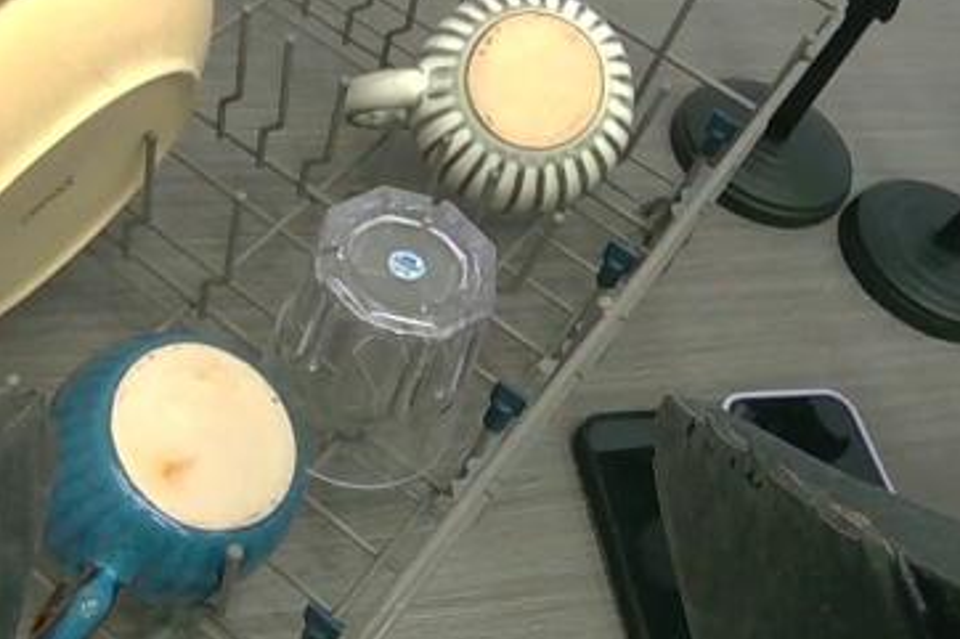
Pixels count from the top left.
Given the phone at (818, 422) and the blue mug at (176, 436), the closer one to the gripper is the blue mug.
